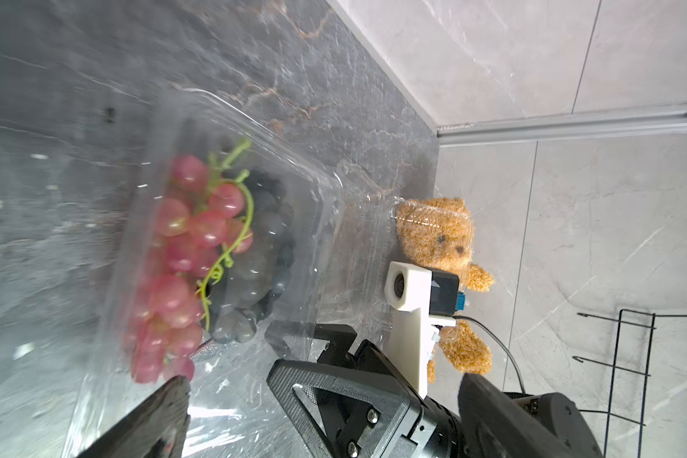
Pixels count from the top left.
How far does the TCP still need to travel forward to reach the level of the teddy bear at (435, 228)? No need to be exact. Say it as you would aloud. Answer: Three hundred thirty-eight millimetres
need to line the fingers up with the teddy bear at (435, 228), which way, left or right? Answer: Right
